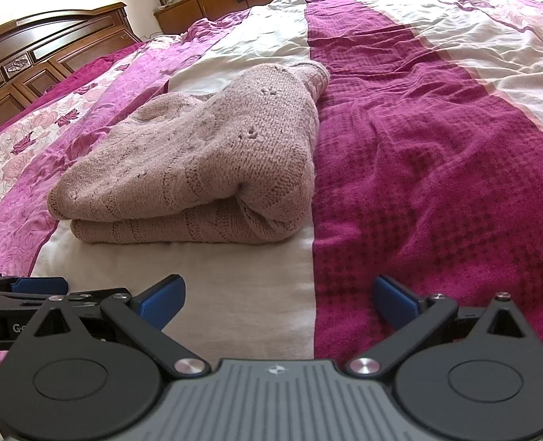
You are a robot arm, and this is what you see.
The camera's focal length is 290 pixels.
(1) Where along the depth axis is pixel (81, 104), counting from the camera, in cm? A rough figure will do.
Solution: Its depth is about 75 centimeters.
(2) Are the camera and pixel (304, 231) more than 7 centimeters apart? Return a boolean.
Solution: True
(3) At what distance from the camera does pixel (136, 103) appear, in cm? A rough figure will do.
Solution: It's about 53 centimeters away.
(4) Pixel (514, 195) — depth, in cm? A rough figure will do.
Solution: I'd estimate 12 centimeters.
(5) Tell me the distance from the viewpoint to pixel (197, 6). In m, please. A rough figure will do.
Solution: It's about 1.91 meters away.
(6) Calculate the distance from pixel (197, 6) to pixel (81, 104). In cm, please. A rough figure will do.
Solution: It's about 180 centimeters.
